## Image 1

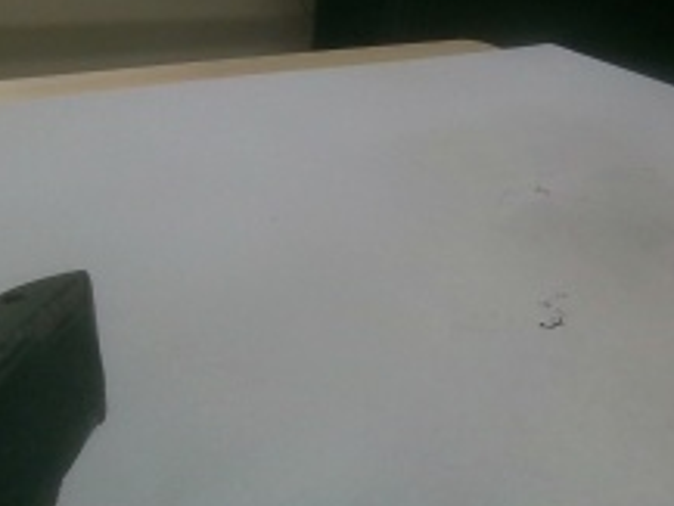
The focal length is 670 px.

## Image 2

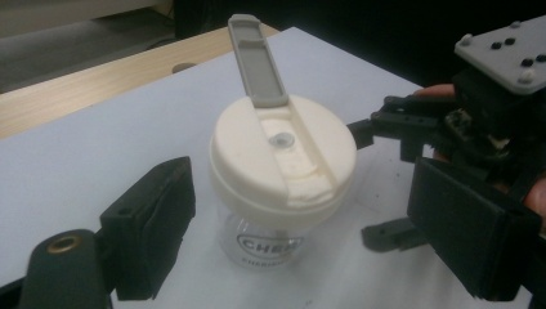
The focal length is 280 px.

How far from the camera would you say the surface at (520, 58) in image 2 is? Approx. 14.4 cm.
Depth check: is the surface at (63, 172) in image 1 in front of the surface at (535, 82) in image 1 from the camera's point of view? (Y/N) Y.
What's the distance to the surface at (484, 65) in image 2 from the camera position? Approx. 14.8 cm.
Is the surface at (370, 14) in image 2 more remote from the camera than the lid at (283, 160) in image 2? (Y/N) Y.
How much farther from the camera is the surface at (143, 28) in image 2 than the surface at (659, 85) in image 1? 115.9 cm.
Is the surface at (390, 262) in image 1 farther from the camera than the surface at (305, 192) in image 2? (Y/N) Y.
